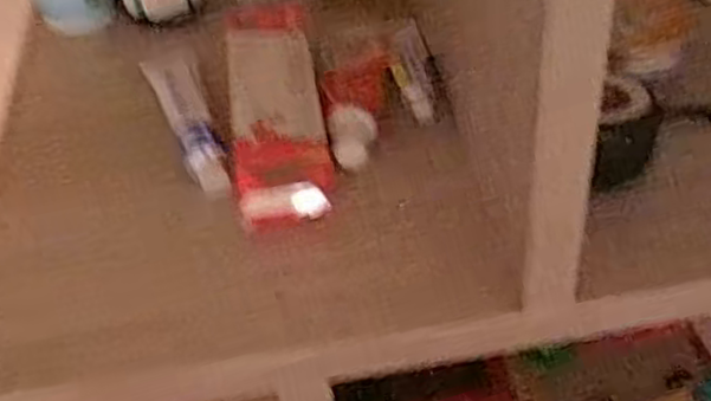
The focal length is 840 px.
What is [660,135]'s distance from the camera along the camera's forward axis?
42.1cm

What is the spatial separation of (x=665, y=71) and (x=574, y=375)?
28.0 cm

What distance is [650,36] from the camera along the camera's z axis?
406mm

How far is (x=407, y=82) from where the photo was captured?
427 millimetres

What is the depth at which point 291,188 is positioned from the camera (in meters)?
0.356

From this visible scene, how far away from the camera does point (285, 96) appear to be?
1.299 feet

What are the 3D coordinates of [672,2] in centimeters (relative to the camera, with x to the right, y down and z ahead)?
(16.0, -9.9, 41.5)

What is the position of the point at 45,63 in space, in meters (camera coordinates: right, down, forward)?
(-0.166, -0.074, 0.478)

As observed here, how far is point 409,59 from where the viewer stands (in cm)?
44.7

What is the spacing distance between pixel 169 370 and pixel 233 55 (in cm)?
15.7

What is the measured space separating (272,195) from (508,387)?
1.109 ft

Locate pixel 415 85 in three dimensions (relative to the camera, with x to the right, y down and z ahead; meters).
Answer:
(0.031, -0.057, 0.425)

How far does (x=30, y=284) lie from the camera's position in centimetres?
36.2

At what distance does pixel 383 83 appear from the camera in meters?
0.428

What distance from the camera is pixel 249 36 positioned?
434mm
